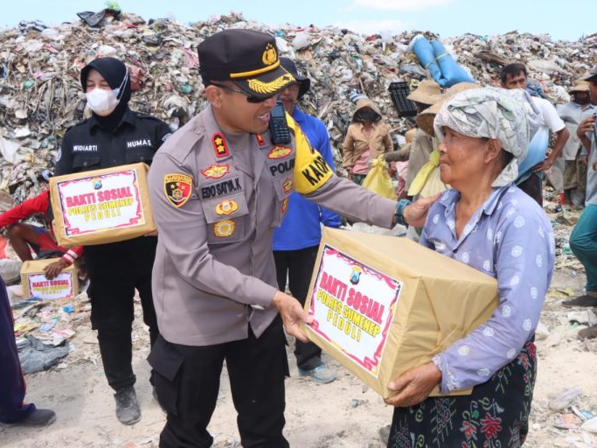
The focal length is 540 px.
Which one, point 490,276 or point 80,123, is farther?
point 80,123

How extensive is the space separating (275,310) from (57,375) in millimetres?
2801

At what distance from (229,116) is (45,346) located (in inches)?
142

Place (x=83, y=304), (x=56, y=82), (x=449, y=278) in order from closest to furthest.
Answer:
(x=449, y=278) → (x=83, y=304) → (x=56, y=82)

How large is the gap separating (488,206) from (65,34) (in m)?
9.98

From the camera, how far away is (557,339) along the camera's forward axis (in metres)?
4.31

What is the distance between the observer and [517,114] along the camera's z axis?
1609mm

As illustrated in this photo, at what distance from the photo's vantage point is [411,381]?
5.00 ft

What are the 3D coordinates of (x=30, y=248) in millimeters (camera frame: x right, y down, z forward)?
(-3134, 291, 6385)

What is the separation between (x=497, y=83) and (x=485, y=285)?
1234cm

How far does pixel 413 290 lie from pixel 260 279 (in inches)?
38.0

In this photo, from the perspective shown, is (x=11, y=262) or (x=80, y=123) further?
(x=11, y=262)

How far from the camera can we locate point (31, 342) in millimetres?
4736

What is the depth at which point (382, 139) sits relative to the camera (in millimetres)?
7336

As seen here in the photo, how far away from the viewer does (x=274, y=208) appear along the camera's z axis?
86.6 inches

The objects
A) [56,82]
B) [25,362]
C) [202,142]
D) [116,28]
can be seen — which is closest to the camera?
[202,142]

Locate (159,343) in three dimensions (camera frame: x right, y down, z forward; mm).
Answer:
(-559, 481, 2195)

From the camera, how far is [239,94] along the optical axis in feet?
6.31

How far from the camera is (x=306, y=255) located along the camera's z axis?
3.90 m

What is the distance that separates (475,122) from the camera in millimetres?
1622

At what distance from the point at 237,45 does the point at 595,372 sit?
3.38 metres

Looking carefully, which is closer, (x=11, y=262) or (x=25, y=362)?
(x=25, y=362)

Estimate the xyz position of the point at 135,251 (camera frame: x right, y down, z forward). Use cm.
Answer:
(-97, 16, 324)
